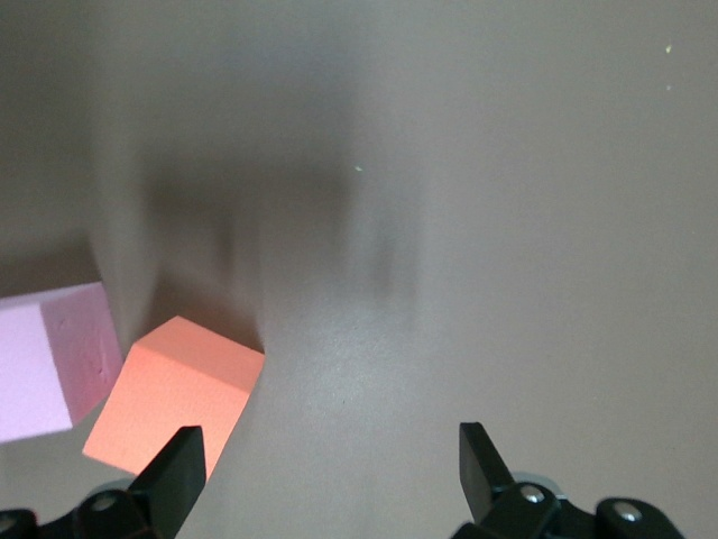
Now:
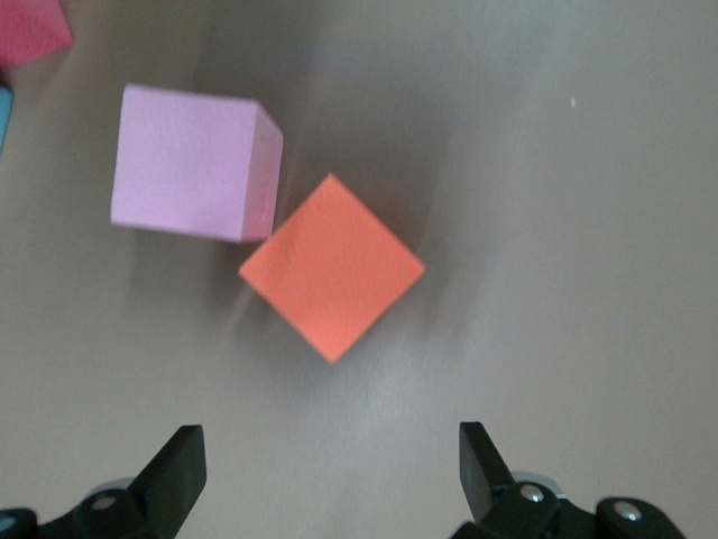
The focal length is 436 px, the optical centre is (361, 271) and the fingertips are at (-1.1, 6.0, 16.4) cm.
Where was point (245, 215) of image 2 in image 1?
[68, 402]
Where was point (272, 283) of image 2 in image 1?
[114, 452]
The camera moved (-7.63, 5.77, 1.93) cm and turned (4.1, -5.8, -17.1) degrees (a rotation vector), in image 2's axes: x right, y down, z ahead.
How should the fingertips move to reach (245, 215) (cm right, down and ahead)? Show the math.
In image 1: (68, 402)
Lens distortion: small
Without the rotation = (68, 402) rotated by (-4.1, 5.8, 17.1) degrees = (95, 345)
Disparity in x = 95 - 245 = -150 px
Pixels from centre = 95 - 361 = -266 px
Depth = (focal length * move right - pixels from centre * move ahead) / disparity = (436 * (-7.63) - (-266) * 1.93) / (-150) = (-3326.68 - (-513.38)) / (-150) = -2813.3 / (-150) = 18.8 cm
Right of the camera = (x - centre x) * depth / focal length = (245 - 361) * 18.8 / 436 = -5.0 cm
Down from the camera = (y - centre y) * depth / focal length = (215 - 271) * 18.8 / 436 = -2.4 cm
Offset = (right, down, depth) - fingertips = (-5.0, -2.4, 18.8) - (-1.1, 6.0, 16.4) = (-3.9, -8.4, 2.4) cm
Would the fingertips close on that exact spot? no
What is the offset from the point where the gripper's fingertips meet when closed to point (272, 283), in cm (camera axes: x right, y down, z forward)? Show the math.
In image 1: (114, 452)
Lens distortion: small
Without the rotation = (114, 452) rotated by (-4.1, 5.8, 17.1) degrees = (119, 405)
Disparity in x = 119 - 272 = -153 px
Pixels from centre = 119 - 361 = -242 px
Depth = (focal length * move right - pixels from centre * move ahead) / disparity = (436 * (-7.63) - (-242) * 1.93) / (-153) = (-3326.68 - (-467.06)) / (-153) = -2859.62 / (-153) = 18.7 cm
Right of the camera = (x - centre x) * depth / focal length = (272 - 361) * 18.7 / 436 = -3.8 cm
Down from the camera = (y - centre y) * depth / focal length = (283 - 271) * 18.7 / 436 = 0.5 cm
Offset = (right, down, depth) - fingertips = (-3.8, 0.5, 18.7) - (-1.1, 6.0, 16.4) = (-2.7, -5.5, 2.3) cm
Would the fingertips close on that exact spot? no
